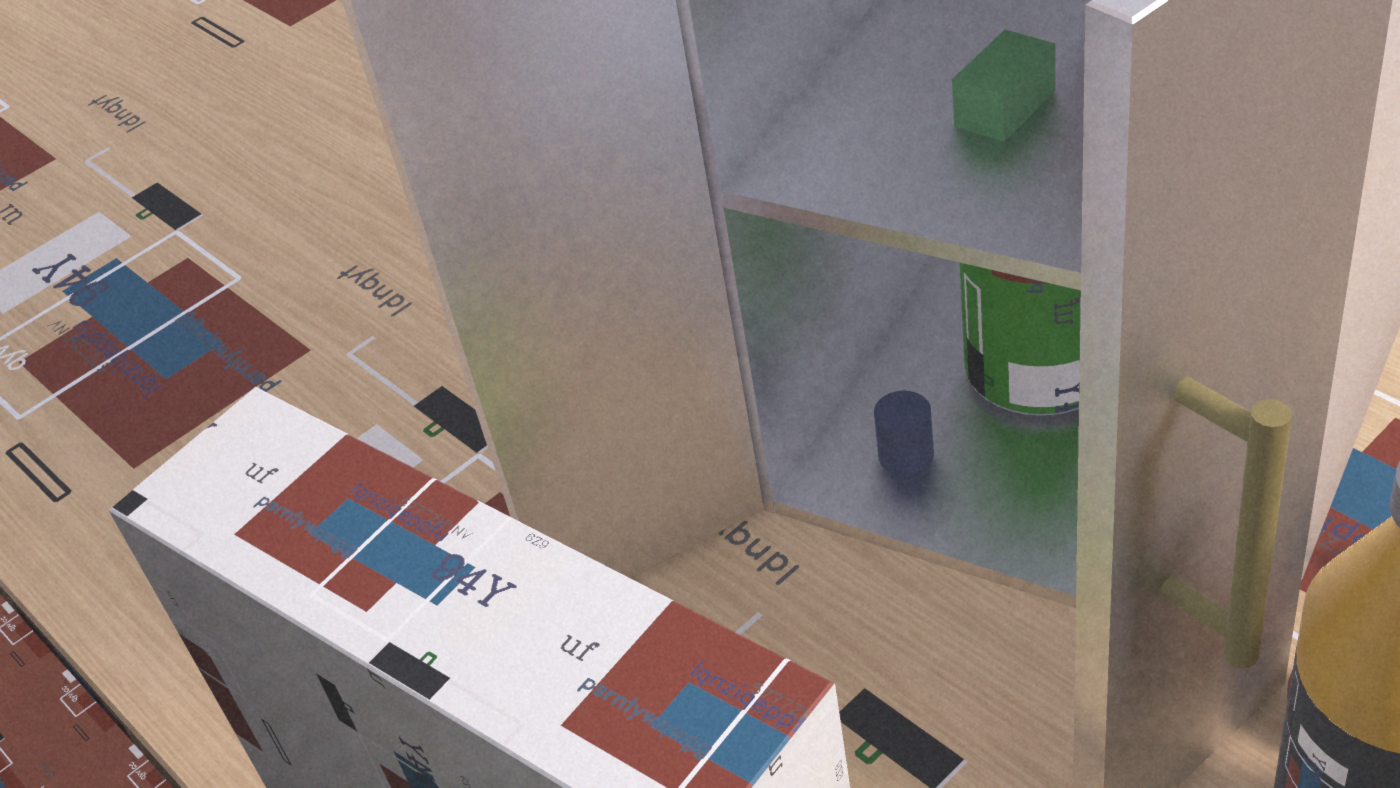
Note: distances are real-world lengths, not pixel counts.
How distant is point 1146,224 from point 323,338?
0.592 meters

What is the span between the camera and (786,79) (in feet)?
2.282

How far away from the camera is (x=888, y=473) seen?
79.7 cm

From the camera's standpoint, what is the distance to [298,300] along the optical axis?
967mm

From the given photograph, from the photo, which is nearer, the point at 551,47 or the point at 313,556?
the point at 313,556

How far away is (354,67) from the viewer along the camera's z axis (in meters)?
1.138

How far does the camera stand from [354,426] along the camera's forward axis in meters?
0.885

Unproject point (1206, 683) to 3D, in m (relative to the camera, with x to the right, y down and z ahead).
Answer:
(0.187, 0.107, 0.632)

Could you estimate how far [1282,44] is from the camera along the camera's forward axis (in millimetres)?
445

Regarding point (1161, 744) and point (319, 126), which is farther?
point (319, 126)

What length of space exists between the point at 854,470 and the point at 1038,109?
20.2cm

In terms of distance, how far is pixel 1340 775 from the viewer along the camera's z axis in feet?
1.783

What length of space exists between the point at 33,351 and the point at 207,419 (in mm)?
138

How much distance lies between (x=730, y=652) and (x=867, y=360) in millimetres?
466

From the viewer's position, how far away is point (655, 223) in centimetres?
66.7

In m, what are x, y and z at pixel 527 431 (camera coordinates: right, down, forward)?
(-0.070, 0.015, 0.697)

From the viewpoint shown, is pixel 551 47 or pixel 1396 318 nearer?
pixel 551 47

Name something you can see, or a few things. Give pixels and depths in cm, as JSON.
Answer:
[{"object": "cylinder", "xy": [904, 432], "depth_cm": 77.5}]
